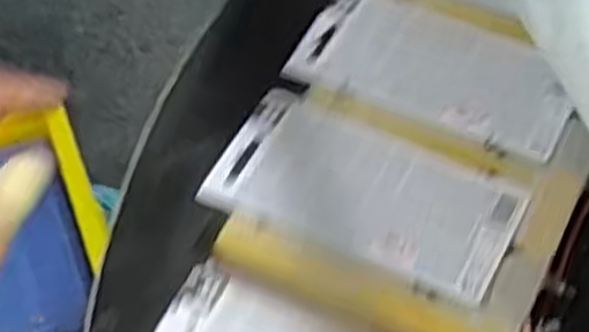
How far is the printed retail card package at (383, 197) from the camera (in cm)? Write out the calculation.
Edge pixels: (231, 141), (503, 256)
True span: about 16.3 cm
Span in the image = sqrt((503 - 231)^2 + (256 - 141)^2) = 295 px
Focal length: about 900 px
Distance = focal length * true span / span in the image = 900 * 16.3 / 295 = 49.7 cm
